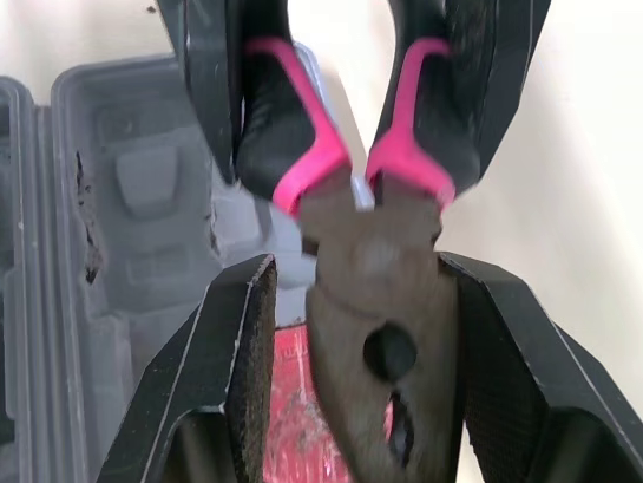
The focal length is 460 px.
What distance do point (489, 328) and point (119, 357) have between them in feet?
0.44

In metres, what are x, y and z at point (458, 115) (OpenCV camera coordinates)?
(0.029, -0.027, 0.098)

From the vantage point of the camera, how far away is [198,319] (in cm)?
7.5

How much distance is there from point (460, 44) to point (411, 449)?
0.281ft

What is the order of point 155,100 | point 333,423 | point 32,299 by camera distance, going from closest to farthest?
point 333,423
point 32,299
point 155,100

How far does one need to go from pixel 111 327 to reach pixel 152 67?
0.12 meters

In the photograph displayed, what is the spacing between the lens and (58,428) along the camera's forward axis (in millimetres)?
157

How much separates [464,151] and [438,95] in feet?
0.05

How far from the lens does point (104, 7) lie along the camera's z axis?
247 millimetres

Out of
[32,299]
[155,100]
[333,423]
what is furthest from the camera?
[155,100]

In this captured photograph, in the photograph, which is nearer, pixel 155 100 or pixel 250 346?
pixel 250 346

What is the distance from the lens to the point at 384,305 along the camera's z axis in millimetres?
76

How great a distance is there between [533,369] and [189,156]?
0.18 m

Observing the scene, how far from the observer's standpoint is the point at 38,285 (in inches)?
6.82

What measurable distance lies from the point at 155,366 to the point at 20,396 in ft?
0.43

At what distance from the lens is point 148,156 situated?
0.661 feet

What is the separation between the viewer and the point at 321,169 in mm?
89

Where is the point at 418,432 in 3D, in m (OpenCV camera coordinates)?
(0.014, 0.028, 0.068)

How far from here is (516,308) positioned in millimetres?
75

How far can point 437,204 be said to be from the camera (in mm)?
88

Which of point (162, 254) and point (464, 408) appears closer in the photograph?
point (464, 408)

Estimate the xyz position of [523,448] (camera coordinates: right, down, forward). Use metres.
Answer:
(0.029, 0.030, 0.066)

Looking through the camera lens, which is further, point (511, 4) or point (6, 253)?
point (6, 253)
